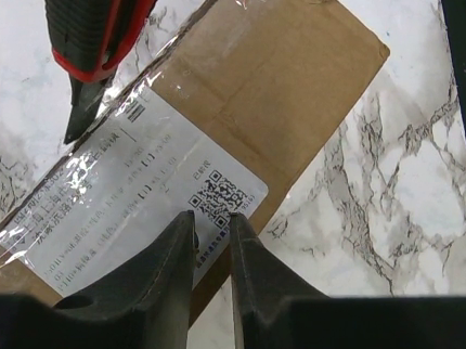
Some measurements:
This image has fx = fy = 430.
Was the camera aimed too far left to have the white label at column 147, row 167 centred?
no
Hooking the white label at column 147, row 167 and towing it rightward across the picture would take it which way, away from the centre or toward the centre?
toward the centre
